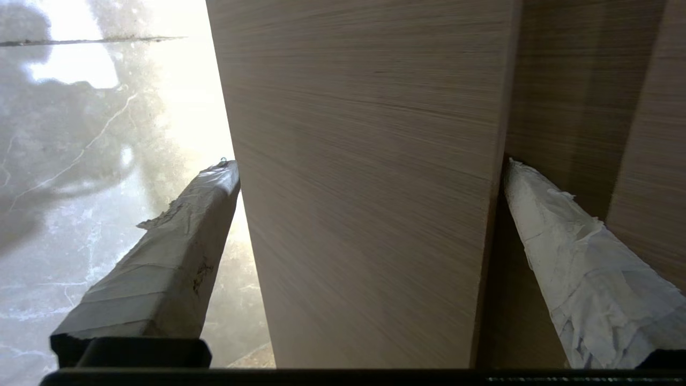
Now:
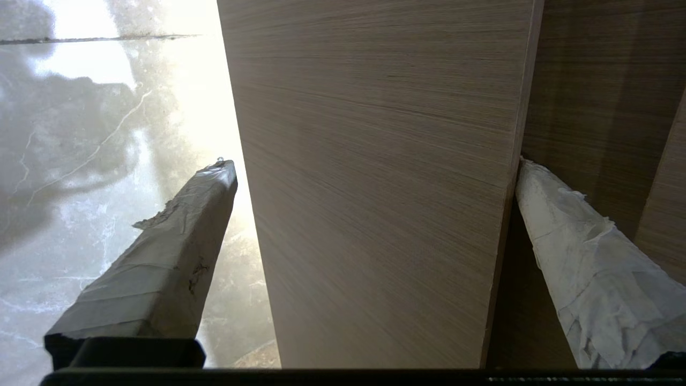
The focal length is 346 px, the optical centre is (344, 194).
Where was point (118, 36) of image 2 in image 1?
[101, 38]
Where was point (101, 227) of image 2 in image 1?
[86, 232]
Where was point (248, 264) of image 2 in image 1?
[239, 267]
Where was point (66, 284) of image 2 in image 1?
[51, 291]
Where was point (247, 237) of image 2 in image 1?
[238, 240]
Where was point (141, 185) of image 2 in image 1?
[127, 189]
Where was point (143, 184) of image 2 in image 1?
[130, 187]
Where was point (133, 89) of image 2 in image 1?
[118, 91]
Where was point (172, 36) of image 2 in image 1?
[158, 38]
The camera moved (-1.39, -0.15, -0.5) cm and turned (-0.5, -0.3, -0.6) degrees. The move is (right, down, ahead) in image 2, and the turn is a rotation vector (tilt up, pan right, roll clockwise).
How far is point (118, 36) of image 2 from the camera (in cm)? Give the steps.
Same point in image 1: (101, 38)
Lens distortion: small
With the camera's turn undone = (101, 38) rotated by (0.5, 0.3, 0.6) degrees = (104, 32)
Disparity in x = 104 − 118 = -14 px
Pixels from centre = 104 − 344 = -240 px
Depth = (focal length × move right − pixels from centre × move ahead) ÷ disparity = (346 × (-1.39) − (-240) × (-0.5)) ÷ (-14) = (-480.94 − 120) ÷ (-14) = -600.94 ÷ (-14) = 42.9 cm
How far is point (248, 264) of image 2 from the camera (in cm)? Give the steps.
Same point in image 1: (239, 267)
Lens distortion: small
With the camera's turn undone = (239, 267) rotated by (0.5, 0.3, 0.6) degrees = (240, 263)
Disparity in x = 240 − 248 = -8 px, too small to triangulate
Estimated depth ≈ 66.3 cm
